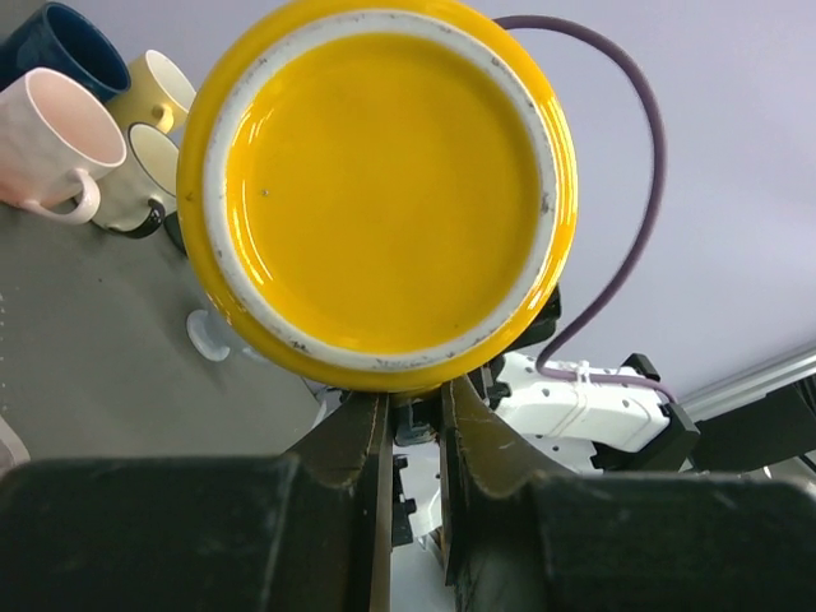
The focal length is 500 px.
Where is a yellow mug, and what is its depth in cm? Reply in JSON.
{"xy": [378, 190], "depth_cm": 10.0}
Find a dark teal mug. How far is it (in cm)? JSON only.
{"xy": [55, 38], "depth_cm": 43.7}
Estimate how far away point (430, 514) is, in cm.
46.9
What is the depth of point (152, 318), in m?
0.51
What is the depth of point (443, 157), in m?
0.10
